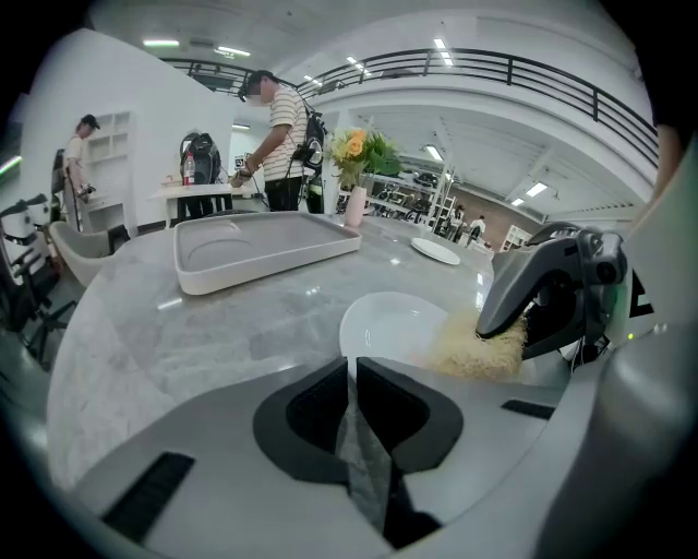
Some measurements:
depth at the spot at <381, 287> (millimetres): 237
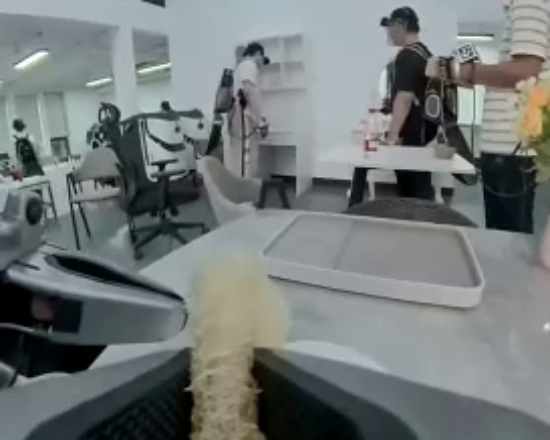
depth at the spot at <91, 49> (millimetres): 3714
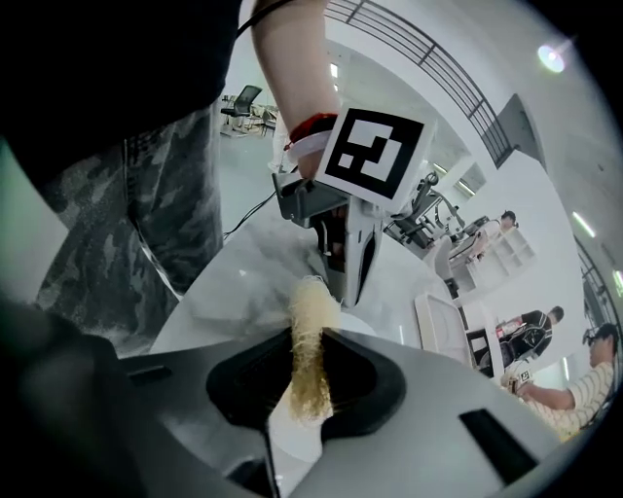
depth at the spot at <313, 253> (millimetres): 211
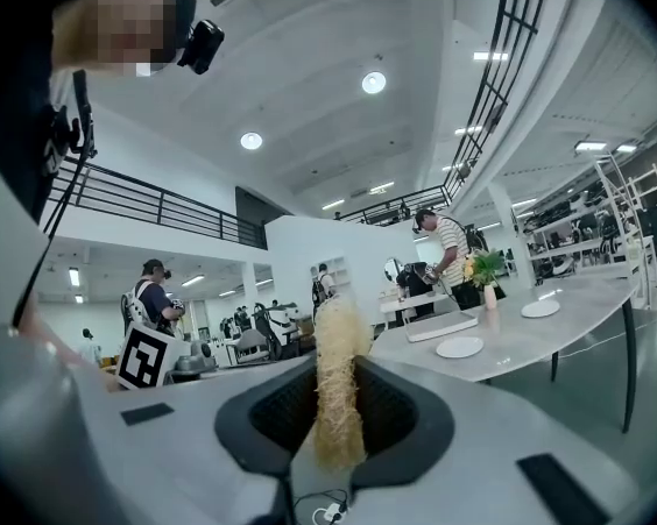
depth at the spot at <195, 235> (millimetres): 3190
